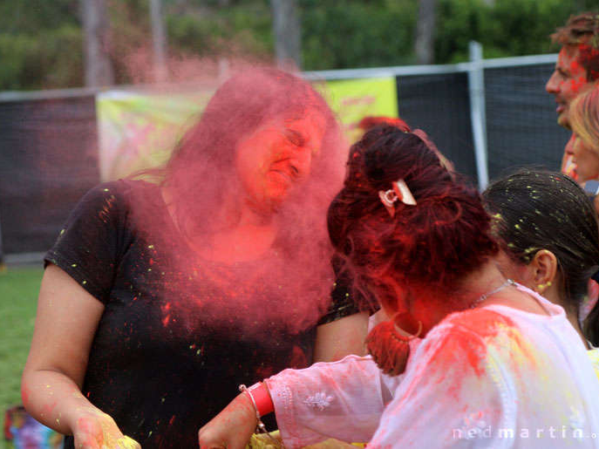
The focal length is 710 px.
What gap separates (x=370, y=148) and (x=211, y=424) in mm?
720

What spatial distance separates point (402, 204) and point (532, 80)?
867cm

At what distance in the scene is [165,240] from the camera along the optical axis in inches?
73.5

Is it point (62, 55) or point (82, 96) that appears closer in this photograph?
point (82, 96)

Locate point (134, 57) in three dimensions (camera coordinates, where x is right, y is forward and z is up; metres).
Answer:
(-0.67, 2.89, 0.67)

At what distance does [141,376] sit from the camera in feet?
5.84

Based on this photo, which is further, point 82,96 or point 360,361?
point 82,96

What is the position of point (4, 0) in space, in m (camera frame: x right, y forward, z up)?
(-11.36, 27.56, 8.63)

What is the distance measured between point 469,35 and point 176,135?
20537mm

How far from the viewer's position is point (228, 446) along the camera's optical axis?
1.59 m

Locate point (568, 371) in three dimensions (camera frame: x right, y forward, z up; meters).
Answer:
(0.46, 1.23, -0.25)

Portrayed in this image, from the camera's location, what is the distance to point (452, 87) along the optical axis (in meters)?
9.77

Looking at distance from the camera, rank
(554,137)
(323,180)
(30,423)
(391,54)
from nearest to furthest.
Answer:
(323,180) < (30,423) < (554,137) < (391,54)

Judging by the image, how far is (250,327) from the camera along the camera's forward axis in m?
1.86

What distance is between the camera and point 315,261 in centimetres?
200

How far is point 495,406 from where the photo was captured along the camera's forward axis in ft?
3.79

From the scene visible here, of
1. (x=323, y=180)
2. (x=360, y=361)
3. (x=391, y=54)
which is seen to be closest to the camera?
(x=360, y=361)

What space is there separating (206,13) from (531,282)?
3241 centimetres

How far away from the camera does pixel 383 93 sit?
9.12 m

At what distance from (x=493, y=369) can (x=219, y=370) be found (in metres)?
0.85

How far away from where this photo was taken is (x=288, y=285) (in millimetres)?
1929

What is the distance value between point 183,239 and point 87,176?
4.43 feet

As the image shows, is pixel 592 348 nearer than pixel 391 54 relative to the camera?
Yes
